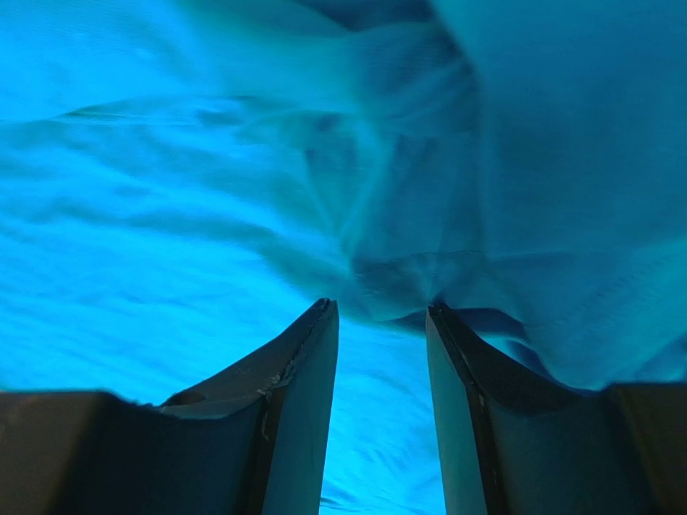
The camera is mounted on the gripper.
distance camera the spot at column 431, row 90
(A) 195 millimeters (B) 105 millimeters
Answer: B
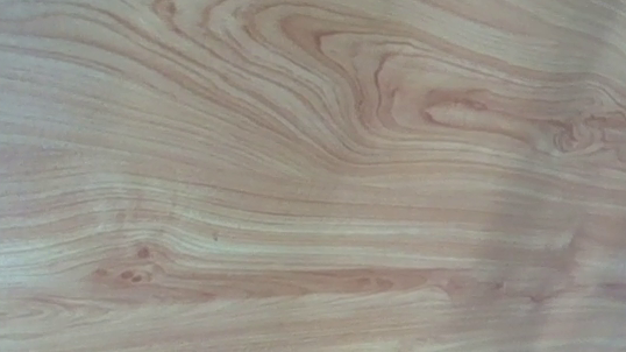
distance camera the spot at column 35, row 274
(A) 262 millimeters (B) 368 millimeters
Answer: A
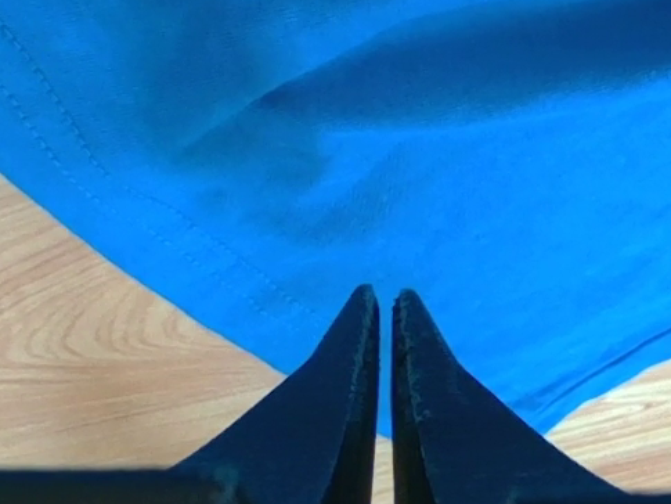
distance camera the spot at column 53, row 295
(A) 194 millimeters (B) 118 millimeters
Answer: A
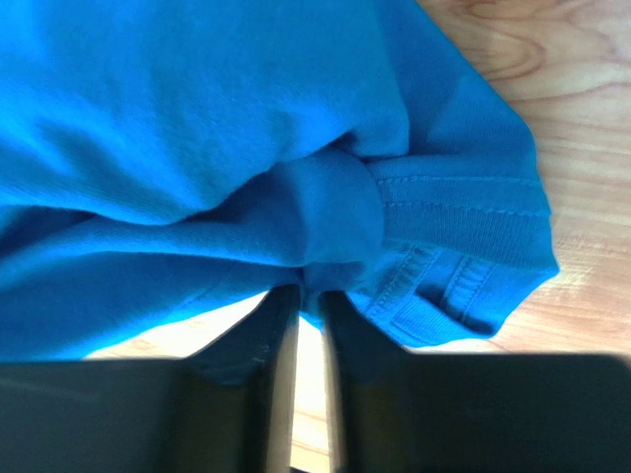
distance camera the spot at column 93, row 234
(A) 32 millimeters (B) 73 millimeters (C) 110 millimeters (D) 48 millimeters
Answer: C
